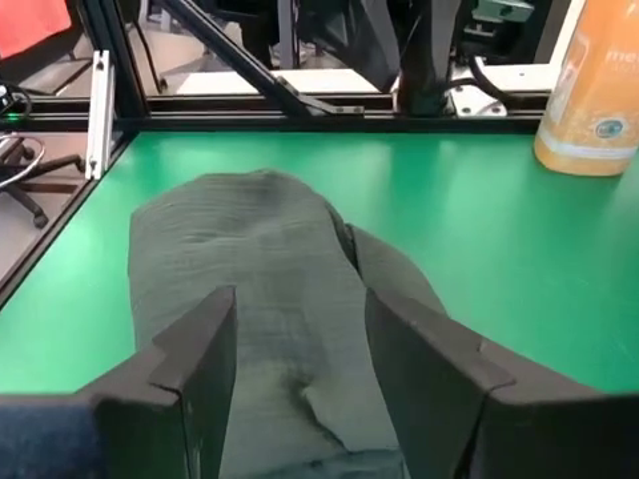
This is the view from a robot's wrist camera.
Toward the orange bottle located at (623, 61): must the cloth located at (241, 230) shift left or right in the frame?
Right
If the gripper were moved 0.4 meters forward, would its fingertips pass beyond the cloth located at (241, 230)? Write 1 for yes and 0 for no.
1
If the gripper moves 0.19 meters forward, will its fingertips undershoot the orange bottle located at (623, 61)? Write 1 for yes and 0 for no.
1
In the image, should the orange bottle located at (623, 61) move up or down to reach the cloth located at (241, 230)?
Down
